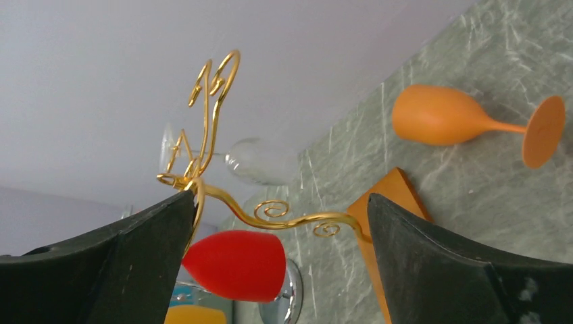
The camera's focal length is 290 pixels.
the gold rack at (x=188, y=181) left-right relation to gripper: Left.
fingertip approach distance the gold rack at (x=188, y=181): 3 inches.
